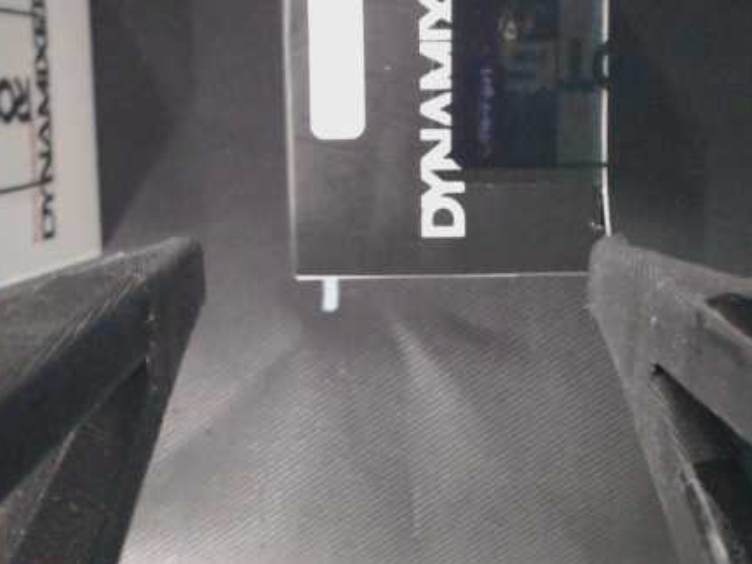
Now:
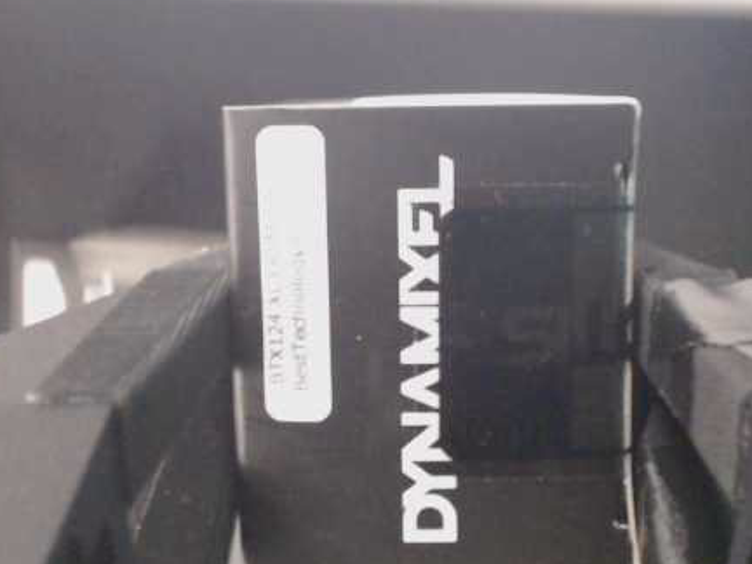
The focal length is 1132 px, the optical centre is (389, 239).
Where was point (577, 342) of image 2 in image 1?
moved
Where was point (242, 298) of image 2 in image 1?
moved
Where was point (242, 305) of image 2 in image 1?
moved
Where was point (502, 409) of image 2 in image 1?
moved
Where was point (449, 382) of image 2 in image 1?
moved
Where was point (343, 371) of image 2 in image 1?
moved
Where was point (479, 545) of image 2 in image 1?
moved
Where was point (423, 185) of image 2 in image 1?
moved
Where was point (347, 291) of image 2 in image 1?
moved
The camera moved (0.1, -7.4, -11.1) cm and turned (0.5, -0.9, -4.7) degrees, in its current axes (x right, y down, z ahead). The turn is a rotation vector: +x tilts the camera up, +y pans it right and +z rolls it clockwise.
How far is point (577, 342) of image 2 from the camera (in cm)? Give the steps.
In image 1: it moved, so can't triangulate
Depth by eye ≈ 12.9 cm
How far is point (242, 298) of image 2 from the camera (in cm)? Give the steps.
In image 1: it moved, so can't triangulate
Depth by eye ≈ 13.1 cm
